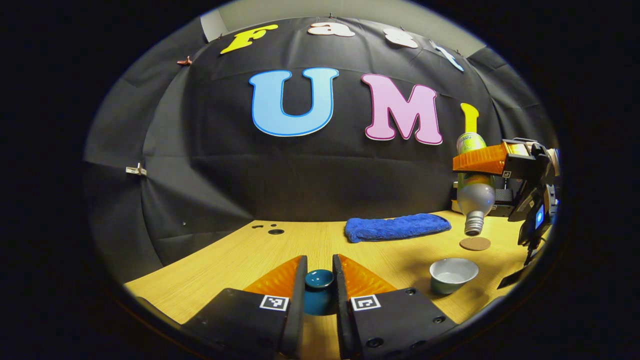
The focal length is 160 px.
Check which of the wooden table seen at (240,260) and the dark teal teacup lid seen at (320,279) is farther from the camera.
wooden table

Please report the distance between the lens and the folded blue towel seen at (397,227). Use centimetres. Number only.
45

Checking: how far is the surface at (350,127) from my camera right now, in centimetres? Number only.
53

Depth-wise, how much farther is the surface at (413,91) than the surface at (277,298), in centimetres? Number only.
42

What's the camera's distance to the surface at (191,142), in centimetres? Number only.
48

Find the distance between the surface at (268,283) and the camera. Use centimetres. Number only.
9

